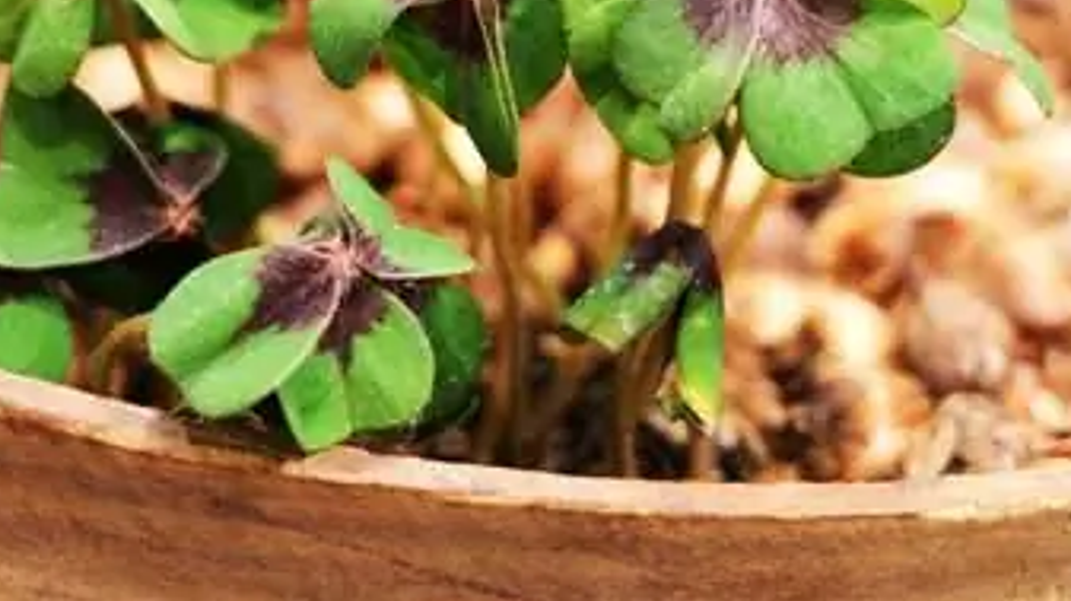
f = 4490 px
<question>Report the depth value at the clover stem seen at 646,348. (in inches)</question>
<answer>21.8 inches.</answer>
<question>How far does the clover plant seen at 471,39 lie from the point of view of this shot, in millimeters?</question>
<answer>523 millimeters.</answer>
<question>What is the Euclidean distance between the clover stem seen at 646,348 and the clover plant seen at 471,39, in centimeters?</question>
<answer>5.2 centimeters.</answer>
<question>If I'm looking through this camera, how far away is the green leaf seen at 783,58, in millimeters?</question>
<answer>509 millimeters.</answer>
